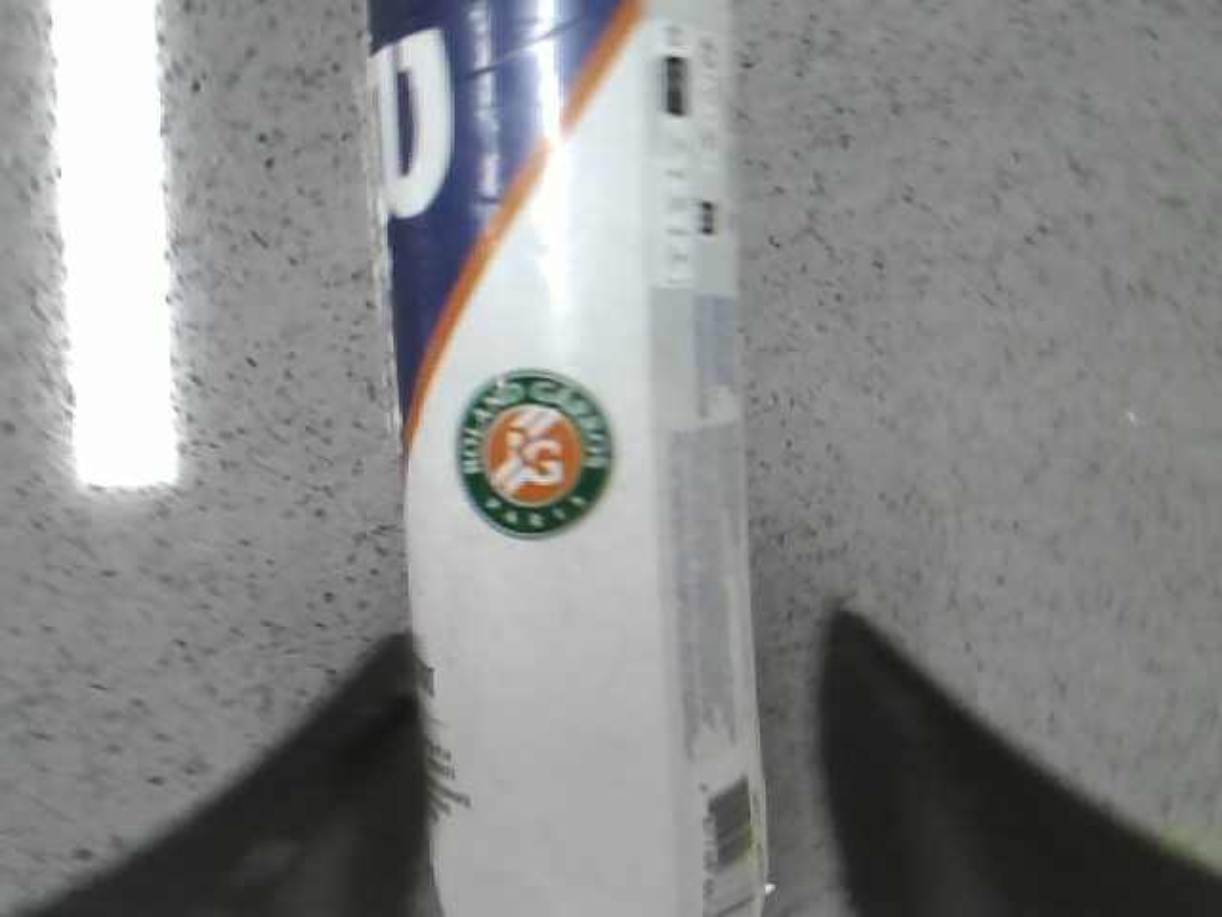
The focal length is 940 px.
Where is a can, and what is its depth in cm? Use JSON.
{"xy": [634, 644], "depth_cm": 10.2}
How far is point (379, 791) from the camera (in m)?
0.089
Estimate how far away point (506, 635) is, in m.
0.100
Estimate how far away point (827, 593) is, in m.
0.269
